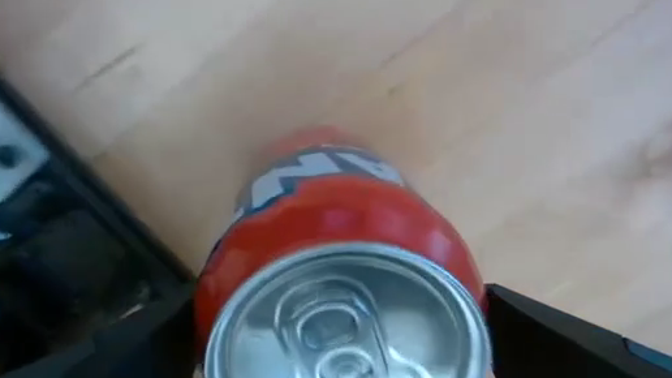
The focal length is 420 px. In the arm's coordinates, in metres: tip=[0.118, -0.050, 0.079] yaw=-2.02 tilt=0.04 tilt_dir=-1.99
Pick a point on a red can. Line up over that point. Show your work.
Red can: at (343, 329)
Going straight down, the gripper lands at: (338, 300)
Error right in the picture ≈ -0.002 m
Error up in the picture ≈ 0.006 m (as if seen from straight overhead; perspective puts the point's pixel below the landing spot)
Picture right, in the arm's axes = (cos(yaw), sin(yaw)) = (cos(-2.02), sin(-2.02)) = (-0.434, -0.901)
Picture up, in the arm's axes = (-sin(yaw), cos(yaw)) = (0.901, -0.434)
Move = error right * picture right + error up * picture up = -0.002 * (-0.434, -0.901) + 0.006 * (0.901, -0.434) = (0.006, -0.001) m
Target = tip + move = (0.118, -0.050) + (0.006, -0.001) = (0.124, -0.051) m
Length of the move = sqrt(0.006^2 + (-0.001)^2) = 0.006 m
Already lined up (within 0.02 m)? 0.006 < 0.02, so yes
